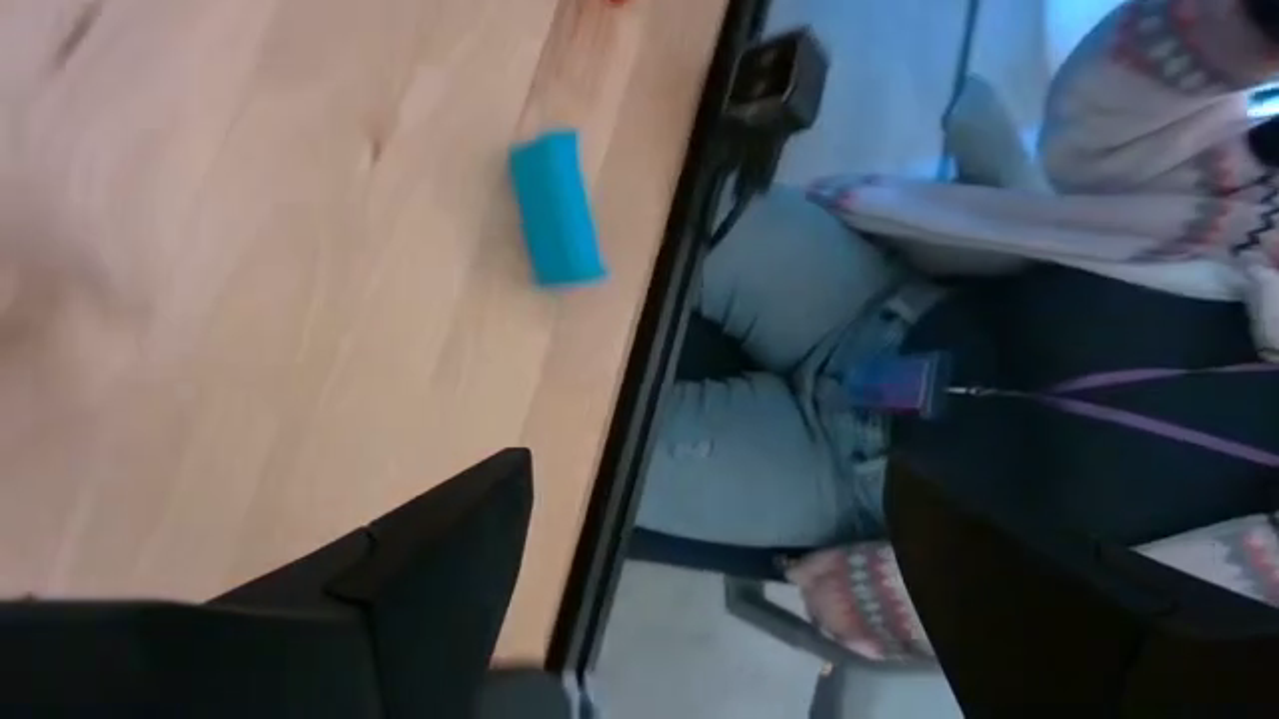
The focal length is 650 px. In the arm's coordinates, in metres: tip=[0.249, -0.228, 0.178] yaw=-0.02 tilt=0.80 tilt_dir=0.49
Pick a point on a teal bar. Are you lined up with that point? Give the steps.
Teal bar: at (554, 206)
Spot straight below the gripper: (351, 419)
Offset right in the picture ≈ 0.068 m
Offset up in the picture ≈ 0.085 m
Picture right, in the arm's axes = (cos(yaw), sin(yaw)) = (cos(-0.02), sin(-0.02)) = (1.000, -0.020)
Picture up, in the arm's axes = (-sin(yaw), cos(yaw)) = (0.020, 1.000)
Move = offset right * picture right + offset up * picture up = 0.068 * (1.000, -0.020) + 0.085 * (0.020, 1.000) = (0.070, 0.084) m
New position = tip + move = (0.249, -0.228) + (0.070, 0.084) = (0.319, -0.144) m
Distance to move = sqrt(0.070^2 + 0.084^2) = 0.109 m
Lined up (within 0.02 m)? 0.109 >= 0.02, so no
